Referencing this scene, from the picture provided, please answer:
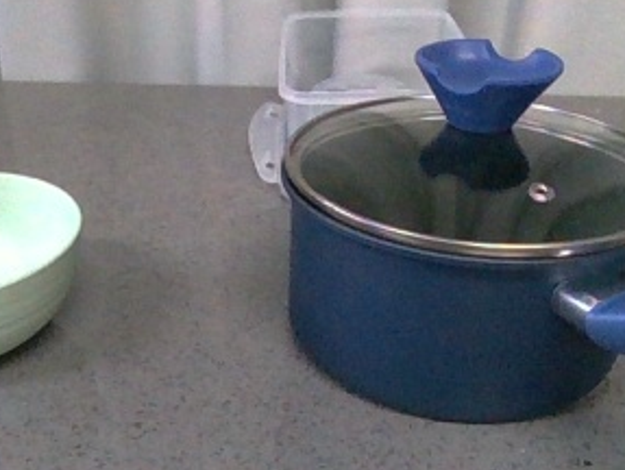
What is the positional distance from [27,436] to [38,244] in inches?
4.89

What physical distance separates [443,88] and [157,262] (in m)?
0.202

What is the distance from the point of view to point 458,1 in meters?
0.751

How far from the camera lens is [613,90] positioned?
2.561ft

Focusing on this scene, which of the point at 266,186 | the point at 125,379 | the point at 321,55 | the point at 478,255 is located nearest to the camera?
the point at 478,255

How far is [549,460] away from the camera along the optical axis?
13.98 inches

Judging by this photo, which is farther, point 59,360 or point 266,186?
point 266,186

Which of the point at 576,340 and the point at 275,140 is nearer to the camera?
the point at 576,340

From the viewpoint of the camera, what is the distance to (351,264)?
1.153 ft

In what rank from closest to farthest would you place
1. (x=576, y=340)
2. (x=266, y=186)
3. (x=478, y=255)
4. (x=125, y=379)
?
(x=478, y=255)
(x=576, y=340)
(x=125, y=379)
(x=266, y=186)

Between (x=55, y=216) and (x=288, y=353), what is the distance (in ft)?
0.447

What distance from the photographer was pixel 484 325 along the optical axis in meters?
0.340

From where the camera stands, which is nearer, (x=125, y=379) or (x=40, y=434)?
(x=40, y=434)

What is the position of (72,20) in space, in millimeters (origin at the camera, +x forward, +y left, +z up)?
(748, 207, 185)

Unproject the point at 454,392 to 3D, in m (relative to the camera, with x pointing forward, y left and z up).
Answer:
(0.361, -0.058, -0.066)

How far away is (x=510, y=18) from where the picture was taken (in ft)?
2.514

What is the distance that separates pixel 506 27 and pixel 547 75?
43.5 cm

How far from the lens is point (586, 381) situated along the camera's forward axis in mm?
374

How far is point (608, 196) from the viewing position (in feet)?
1.191

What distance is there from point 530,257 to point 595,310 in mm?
30

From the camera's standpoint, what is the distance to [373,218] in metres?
0.339

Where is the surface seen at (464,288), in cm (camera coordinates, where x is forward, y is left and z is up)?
(33.2, -5.7, -2.1)

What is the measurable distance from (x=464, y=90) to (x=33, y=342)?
0.759ft
